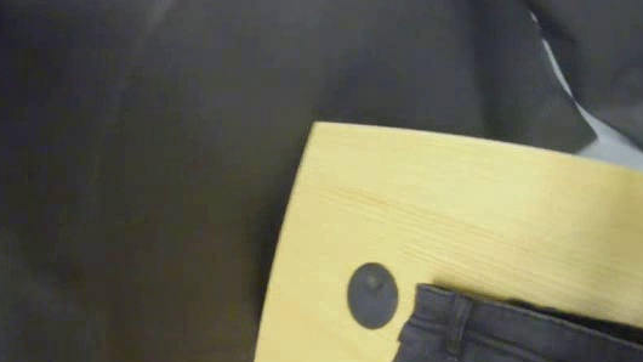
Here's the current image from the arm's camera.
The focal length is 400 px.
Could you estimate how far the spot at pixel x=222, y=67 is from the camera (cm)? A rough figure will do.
34 centimetres.
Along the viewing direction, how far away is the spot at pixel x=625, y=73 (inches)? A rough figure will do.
23 inches.
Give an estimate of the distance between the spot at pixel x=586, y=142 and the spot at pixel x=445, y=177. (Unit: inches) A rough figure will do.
28 inches.
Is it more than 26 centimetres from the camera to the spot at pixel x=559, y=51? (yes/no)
Yes.
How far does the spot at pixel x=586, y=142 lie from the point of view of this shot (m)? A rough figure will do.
0.74 metres.
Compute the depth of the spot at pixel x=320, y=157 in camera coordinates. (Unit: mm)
369 millimetres.
